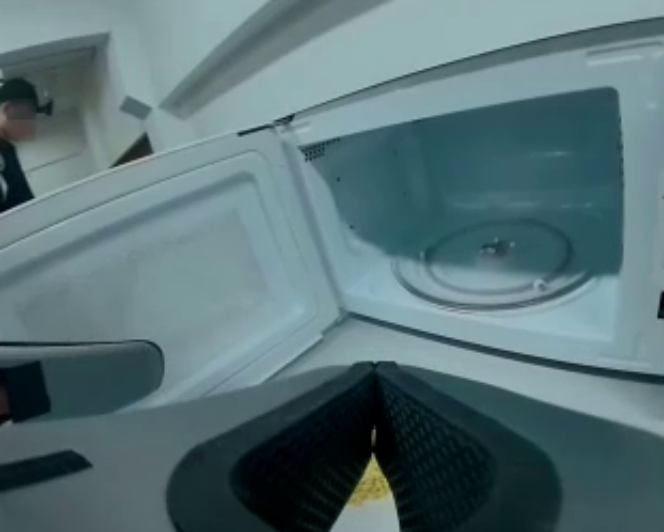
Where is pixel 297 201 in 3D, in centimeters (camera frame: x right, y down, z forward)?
(-3.7, -6.7, 33.7)

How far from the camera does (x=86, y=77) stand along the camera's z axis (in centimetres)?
337.7

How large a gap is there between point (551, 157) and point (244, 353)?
18.03 inches

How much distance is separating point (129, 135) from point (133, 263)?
3.48 m

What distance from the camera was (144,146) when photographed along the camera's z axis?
2751 mm

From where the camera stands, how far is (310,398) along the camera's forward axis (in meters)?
0.09

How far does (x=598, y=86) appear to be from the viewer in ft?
0.39

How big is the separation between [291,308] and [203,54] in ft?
5.27

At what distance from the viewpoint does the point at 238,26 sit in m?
1.11

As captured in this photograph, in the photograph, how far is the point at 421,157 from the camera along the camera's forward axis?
487 mm

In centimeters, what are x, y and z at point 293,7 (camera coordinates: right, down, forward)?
(-18.0, -97.2, 99.5)

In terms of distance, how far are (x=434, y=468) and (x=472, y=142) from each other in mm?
473

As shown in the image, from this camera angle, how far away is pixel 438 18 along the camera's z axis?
0.72 m

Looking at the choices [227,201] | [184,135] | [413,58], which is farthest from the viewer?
[184,135]

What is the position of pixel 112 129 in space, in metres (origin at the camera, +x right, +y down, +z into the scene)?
(-2.638, -1.470, 3.263)

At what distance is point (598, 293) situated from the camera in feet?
0.75

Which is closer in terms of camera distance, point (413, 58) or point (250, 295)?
point (250, 295)

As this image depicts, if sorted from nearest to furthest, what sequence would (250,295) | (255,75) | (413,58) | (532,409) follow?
(532,409) < (250,295) < (413,58) < (255,75)

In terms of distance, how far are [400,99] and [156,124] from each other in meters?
2.45

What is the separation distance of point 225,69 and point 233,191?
1.65m

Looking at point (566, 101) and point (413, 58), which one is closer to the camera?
point (566, 101)

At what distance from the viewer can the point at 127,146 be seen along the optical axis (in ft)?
10.11

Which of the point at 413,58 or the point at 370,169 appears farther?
the point at 413,58
